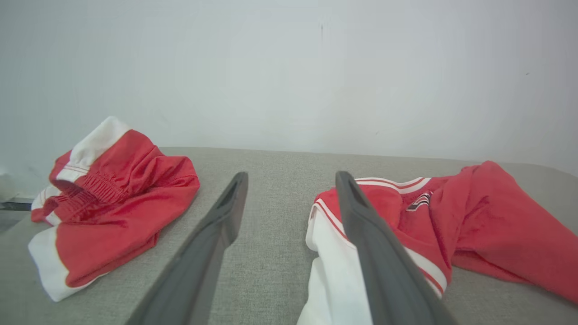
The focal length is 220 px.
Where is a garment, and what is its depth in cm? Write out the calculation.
Pixel: (121, 190)
Opposite edges: (61, 156), (140, 253)
Apparent size = √((140 − 61)² + (253 − 156)²) = 125 px
Actual size ≈ 12.8 cm
Distance = focal length × actual size ÷ apparent size = 220 × 12.8 ÷ 125 = 22.5 cm
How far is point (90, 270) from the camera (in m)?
0.186
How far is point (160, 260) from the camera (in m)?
0.219
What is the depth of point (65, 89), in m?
0.545
